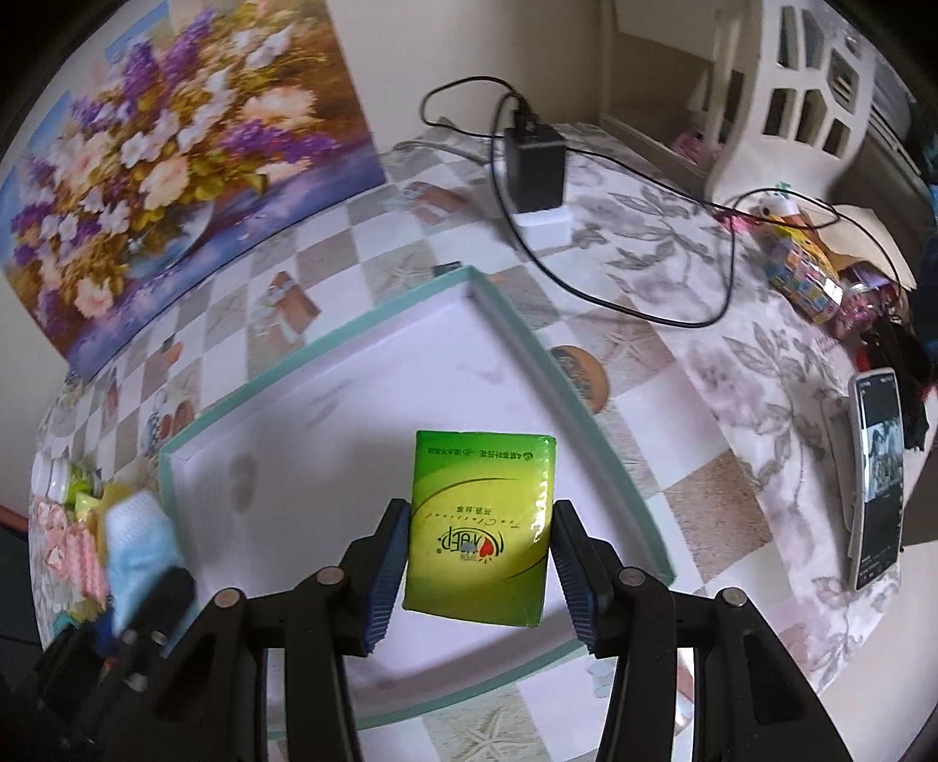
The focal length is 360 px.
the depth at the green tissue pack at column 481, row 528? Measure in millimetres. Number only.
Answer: 108
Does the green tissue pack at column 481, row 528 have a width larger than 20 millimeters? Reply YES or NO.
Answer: YES
